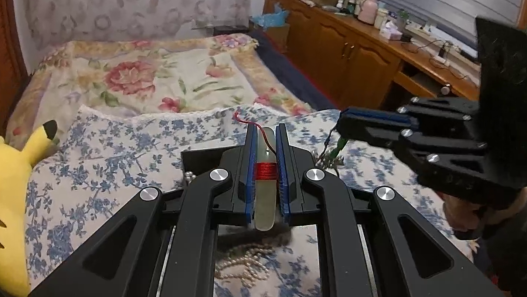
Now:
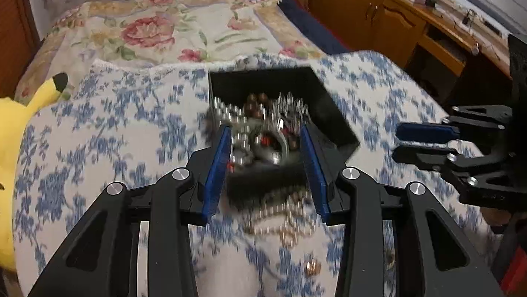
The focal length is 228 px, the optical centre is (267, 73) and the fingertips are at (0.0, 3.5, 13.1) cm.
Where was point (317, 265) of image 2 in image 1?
out of view
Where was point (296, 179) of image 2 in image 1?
[254, 238]
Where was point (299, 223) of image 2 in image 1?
[256, 270]
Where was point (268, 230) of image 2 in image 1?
[231, 275]
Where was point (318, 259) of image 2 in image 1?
out of view
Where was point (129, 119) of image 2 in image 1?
[119, 184]
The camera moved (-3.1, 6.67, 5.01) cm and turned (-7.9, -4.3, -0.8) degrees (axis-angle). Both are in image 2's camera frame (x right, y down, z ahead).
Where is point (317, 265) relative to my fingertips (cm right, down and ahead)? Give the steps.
Match in image 1: out of view, so can't triangulate
Estimated depth ≈ 14.7 cm
Right of the camera ≈ 4.6 cm
Down from the camera ≈ 17.2 cm
From the fingertips = (right, down, depth) - fingertips = (4.6, 17.2, 14.7) - (0.0, 3.5, 13.1) = (4.6, 13.7, 1.6) cm
Is that point where the fingertips would close? no
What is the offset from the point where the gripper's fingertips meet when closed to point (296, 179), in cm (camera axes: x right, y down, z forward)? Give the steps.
Match in image 1: (254, 238)
Lens distortion: too large to triangulate
Estimated depth ≈ 20.5 cm
Right of the camera ≈ 2.9 cm
Down from the camera ≈ 10.4 cm
From the fingertips = (right, down, depth) - fingertips = (2.9, 10.4, 20.5) - (0.0, 3.5, 13.1) = (2.9, 6.9, 7.4) cm
Is that point where the fingertips would close? no
